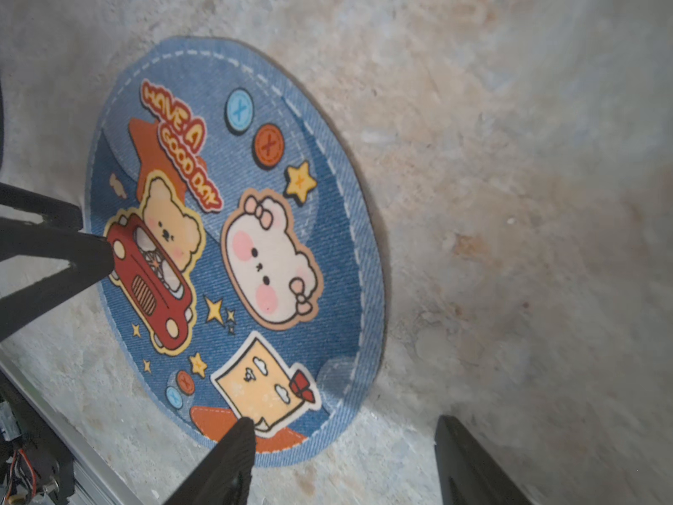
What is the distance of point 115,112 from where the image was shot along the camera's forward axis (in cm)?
14.6

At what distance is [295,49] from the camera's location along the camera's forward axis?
9.7 cm

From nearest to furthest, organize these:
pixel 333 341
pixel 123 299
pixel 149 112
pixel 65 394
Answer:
pixel 333 341 → pixel 149 112 → pixel 123 299 → pixel 65 394

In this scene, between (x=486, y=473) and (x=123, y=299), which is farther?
(x=123, y=299)

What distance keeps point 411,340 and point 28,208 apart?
0.202m

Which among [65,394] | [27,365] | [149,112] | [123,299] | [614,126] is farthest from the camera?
[27,365]

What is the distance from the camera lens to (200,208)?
0.424 feet

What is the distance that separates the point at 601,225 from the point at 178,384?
0.197 metres

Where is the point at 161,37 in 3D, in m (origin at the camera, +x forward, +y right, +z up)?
(0.124, -0.072, 0.083)

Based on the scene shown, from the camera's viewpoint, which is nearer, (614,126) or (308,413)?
(614,126)

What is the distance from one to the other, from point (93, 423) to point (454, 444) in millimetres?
291

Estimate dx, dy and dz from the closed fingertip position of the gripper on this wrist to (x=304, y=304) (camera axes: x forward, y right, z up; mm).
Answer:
(19, -17, 35)

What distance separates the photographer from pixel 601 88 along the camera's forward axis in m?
0.063

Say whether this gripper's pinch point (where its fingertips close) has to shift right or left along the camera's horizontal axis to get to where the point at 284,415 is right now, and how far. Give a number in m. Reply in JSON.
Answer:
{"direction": "left", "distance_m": 0.028}

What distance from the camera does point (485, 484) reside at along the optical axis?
0.201 feet

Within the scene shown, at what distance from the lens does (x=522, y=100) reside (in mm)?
71

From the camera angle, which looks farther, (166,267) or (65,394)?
(65,394)

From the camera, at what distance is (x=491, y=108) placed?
0.074m

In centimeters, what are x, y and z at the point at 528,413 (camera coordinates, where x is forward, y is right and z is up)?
(8.1, 5.8, -4.5)

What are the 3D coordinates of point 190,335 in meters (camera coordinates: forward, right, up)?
(0.149, -0.075, -0.040)

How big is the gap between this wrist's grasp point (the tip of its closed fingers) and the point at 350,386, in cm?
1.7

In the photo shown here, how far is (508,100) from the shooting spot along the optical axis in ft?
0.236

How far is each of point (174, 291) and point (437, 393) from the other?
0.435 ft

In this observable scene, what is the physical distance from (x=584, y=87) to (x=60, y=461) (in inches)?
16.60

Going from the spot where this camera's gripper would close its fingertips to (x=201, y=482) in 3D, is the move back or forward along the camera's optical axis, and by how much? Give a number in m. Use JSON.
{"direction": "back", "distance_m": 0.029}

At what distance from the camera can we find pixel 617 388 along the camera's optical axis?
70mm
